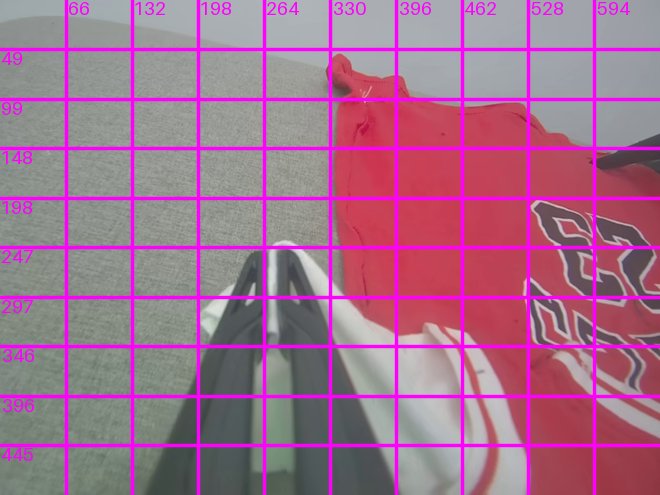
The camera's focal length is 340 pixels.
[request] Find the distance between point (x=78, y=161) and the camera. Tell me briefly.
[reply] That's 16.6 cm.
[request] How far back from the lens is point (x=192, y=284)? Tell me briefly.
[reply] Close to 14.2 cm.
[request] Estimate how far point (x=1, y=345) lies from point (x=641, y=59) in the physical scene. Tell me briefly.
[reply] About 75.3 cm apart.
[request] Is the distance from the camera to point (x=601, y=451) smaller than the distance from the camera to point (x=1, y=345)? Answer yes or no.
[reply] No
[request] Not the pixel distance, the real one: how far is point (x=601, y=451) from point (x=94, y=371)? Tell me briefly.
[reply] Estimated: 20.4 cm.
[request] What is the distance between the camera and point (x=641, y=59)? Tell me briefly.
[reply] Close to 50.2 cm.
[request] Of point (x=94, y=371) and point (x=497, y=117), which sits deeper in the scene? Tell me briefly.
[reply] I think point (x=497, y=117).
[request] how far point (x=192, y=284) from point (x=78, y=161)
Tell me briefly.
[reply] About 10.4 cm apart.
